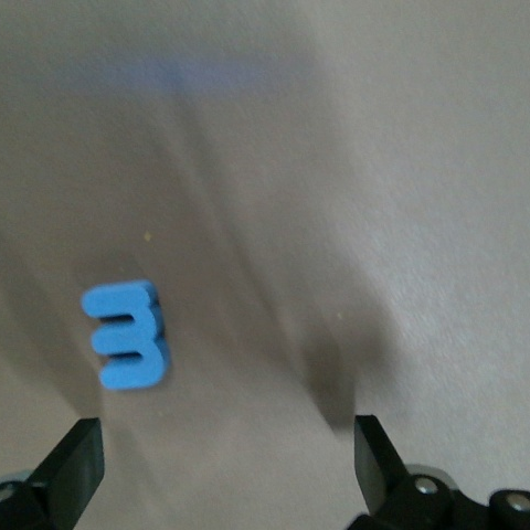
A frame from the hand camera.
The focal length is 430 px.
Input: Can you estimate how wide the blue m-shaped letter actually is?
Output: 0.025 m
Input: Need the blue m-shaped letter's length.
Output: 0.038 m
